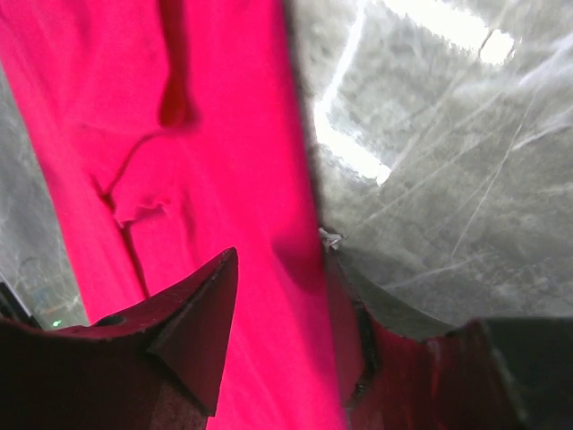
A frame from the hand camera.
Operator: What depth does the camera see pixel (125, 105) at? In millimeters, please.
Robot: approximately 182mm
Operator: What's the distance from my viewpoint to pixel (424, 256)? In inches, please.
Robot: approximately 4.9in
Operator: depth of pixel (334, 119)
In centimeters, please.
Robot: approximately 12.9cm
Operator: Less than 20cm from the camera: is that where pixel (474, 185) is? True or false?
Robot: true
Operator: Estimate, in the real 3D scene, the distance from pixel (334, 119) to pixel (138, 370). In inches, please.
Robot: approximately 4.0in
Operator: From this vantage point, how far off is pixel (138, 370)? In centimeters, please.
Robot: approximately 5.7cm
